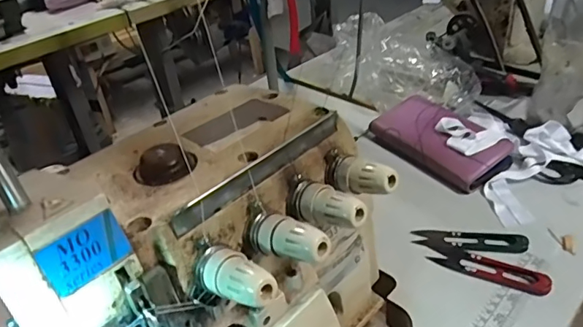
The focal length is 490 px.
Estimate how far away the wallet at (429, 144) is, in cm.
58.0
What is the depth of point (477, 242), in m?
0.455
